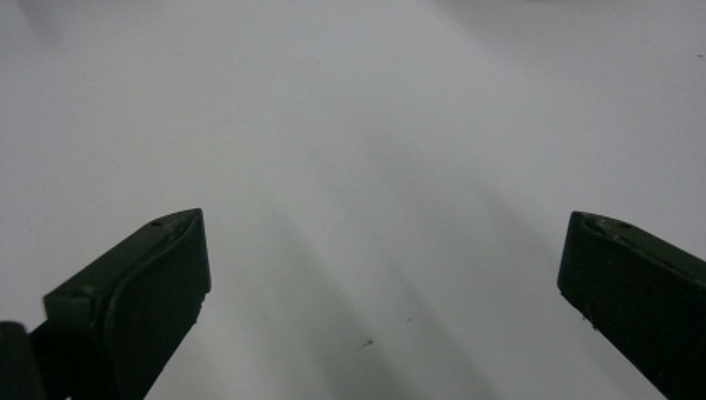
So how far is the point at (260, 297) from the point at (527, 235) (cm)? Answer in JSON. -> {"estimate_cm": 11.5}
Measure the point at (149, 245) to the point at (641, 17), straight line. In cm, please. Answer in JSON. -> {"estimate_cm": 27.3}
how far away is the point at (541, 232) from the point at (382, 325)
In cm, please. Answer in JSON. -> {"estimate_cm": 7.9}
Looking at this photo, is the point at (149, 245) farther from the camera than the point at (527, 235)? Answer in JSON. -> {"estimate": false}
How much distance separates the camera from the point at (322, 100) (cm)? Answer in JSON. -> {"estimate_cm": 19.0}
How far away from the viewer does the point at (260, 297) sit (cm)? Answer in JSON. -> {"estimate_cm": 14.7}
